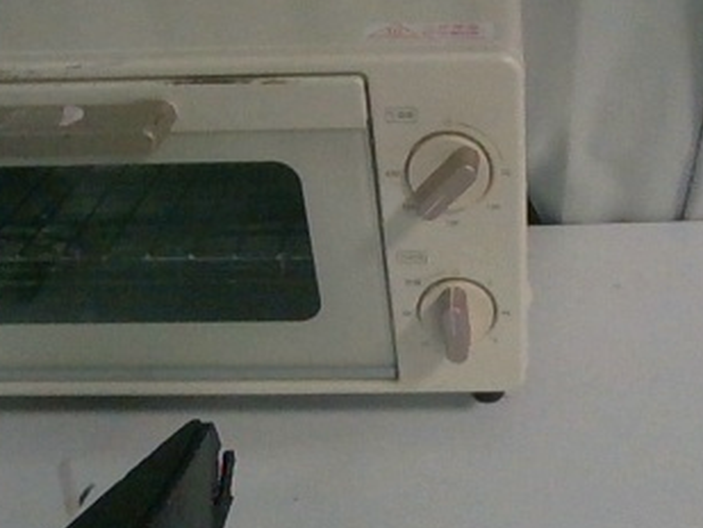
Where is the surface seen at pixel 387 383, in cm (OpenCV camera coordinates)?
(1.9, 5.9, 45.5)

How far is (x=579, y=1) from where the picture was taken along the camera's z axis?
1.711ft

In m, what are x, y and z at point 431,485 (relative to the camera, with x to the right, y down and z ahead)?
(0.040, 0.108, 0.444)

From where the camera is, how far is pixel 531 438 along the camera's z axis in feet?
1.516

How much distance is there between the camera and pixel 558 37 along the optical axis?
540mm

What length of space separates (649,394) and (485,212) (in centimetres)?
16.6

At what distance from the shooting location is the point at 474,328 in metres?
0.427

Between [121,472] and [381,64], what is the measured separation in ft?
0.819

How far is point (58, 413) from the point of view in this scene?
1.695 feet

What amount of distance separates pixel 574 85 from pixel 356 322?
0.232m

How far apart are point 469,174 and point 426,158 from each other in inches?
0.89

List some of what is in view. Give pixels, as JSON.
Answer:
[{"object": "oven", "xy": [137, 192]}]

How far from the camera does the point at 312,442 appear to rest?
1.569ft

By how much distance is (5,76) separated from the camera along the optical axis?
15.20 inches

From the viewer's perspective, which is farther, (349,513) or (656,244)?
(656,244)

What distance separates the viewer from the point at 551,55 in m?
0.549

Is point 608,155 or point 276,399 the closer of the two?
point 276,399

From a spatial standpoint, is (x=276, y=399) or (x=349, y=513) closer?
(x=349, y=513)
